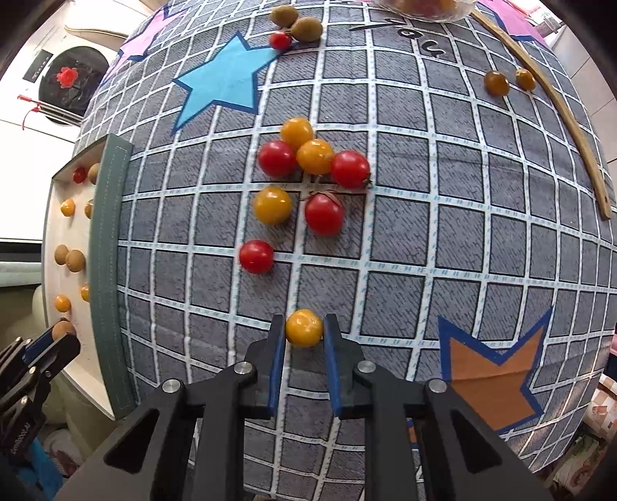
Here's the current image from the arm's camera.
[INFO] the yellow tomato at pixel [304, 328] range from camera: 120 millimeters
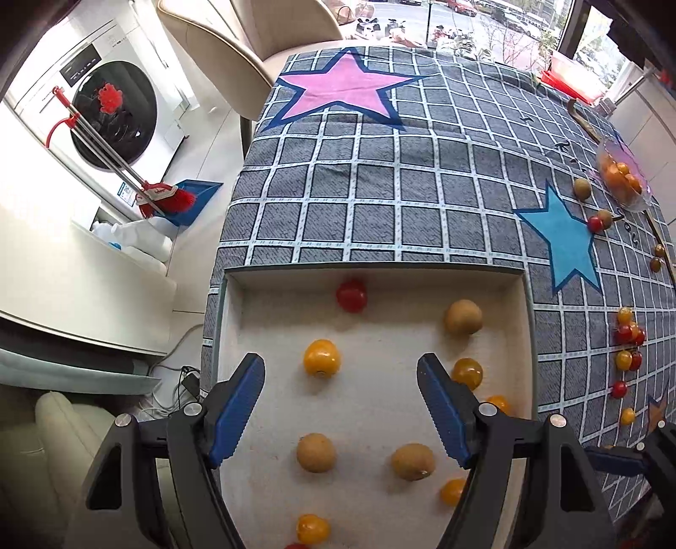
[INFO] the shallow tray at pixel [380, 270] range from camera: 164 millimeters
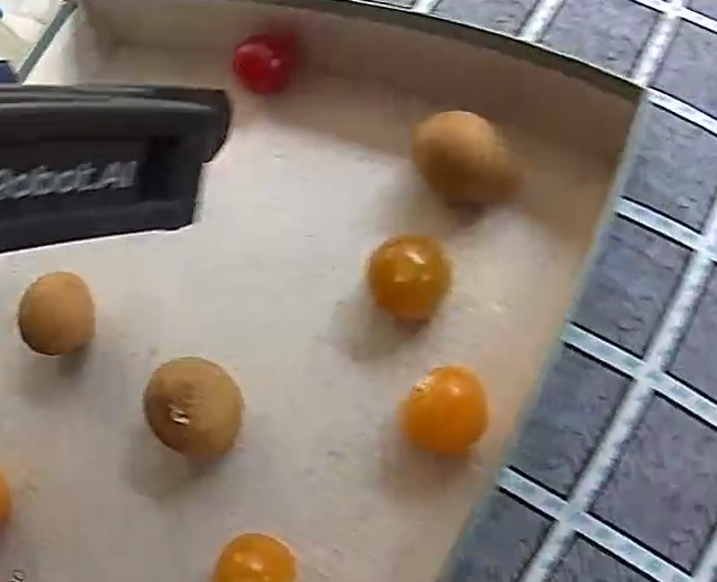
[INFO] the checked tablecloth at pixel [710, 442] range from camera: 161 millimeters
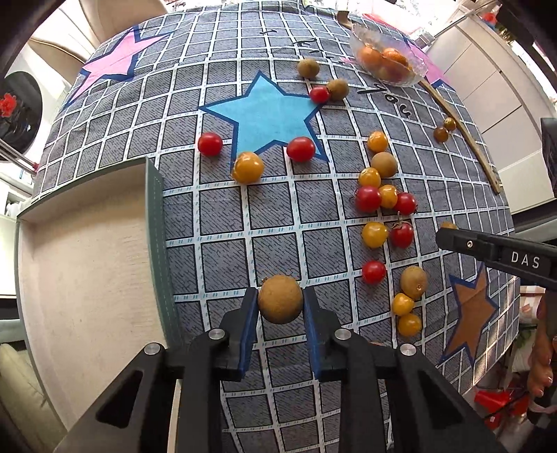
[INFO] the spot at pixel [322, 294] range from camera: 161 millimeters
